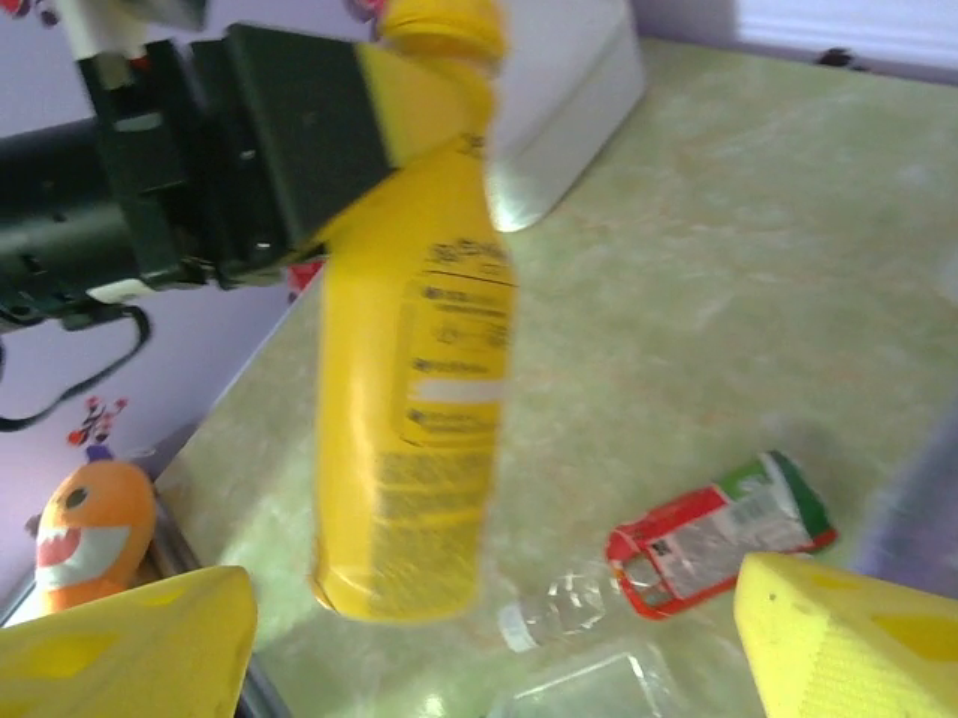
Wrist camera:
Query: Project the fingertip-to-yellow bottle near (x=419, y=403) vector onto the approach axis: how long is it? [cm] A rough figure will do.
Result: 9
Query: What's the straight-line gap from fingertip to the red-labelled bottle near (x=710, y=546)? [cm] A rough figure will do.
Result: 28
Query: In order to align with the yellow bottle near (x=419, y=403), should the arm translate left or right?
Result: left
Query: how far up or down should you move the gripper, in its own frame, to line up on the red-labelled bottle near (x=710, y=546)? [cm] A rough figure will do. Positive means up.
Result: -16
